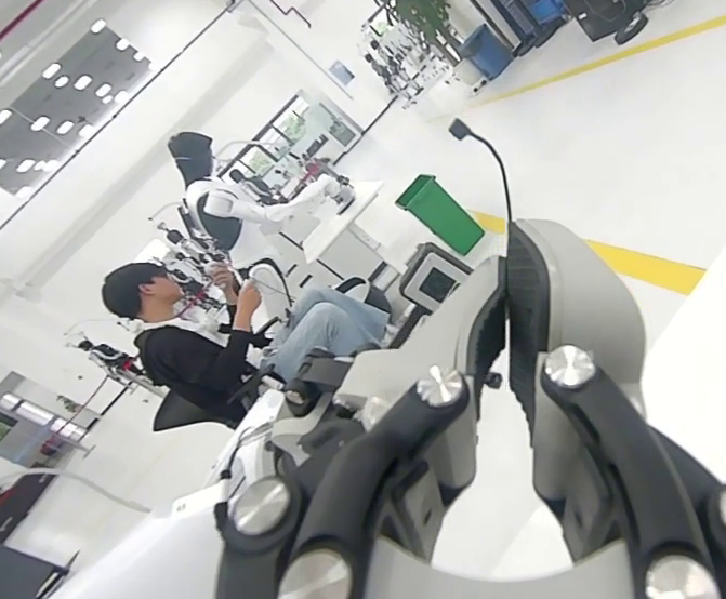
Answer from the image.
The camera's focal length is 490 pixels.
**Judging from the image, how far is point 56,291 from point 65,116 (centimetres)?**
190.1 cm

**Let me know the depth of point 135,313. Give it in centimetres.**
231.8 cm

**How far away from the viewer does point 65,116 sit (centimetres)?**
619.1 cm

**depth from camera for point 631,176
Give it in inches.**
70.1 in

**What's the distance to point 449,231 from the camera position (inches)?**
101.9 in

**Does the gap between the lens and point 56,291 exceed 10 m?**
no

